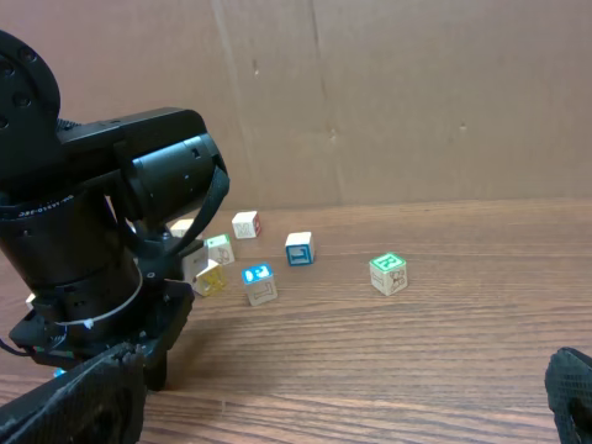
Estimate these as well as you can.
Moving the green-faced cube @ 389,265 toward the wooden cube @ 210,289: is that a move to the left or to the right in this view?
left
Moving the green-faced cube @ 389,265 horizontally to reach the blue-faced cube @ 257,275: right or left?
left
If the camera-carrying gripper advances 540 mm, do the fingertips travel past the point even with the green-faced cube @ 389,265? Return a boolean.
true
